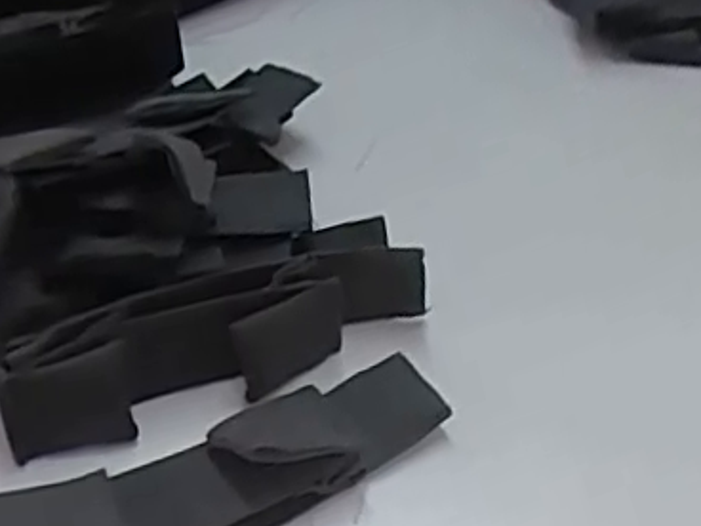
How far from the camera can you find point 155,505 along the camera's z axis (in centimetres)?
41.4

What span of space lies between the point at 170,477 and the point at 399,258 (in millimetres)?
140

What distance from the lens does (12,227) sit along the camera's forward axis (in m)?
0.457

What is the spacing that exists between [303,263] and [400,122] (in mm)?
183

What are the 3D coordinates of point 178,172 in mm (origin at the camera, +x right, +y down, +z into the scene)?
(-76, -40, 476)

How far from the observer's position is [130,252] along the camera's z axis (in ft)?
1.585

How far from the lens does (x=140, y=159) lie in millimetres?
486

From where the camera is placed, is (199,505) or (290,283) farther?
(290,283)

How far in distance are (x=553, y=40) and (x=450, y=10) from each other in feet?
0.267

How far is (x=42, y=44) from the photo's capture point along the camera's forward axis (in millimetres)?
570

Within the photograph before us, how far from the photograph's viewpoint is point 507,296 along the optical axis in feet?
1.717

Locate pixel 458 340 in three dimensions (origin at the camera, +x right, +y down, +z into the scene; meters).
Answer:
(0.051, 0.037, 0.507)

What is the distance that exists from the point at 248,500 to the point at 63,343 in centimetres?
10.1

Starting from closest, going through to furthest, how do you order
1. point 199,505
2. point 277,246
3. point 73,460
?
1. point 199,505
2. point 73,460
3. point 277,246

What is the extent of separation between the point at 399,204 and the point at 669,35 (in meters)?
0.228

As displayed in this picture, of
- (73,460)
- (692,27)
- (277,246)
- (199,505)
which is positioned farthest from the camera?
(692,27)

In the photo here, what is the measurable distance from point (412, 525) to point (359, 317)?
0.109m

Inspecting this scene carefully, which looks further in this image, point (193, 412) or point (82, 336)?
point (193, 412)

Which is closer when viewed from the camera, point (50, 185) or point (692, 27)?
point (50, 185)

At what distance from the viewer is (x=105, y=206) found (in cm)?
48.2

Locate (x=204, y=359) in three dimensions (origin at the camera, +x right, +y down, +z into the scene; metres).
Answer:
(-0.063, 0.042, 0.467)

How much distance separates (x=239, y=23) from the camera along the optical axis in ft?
2.273

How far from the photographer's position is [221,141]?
537 mm
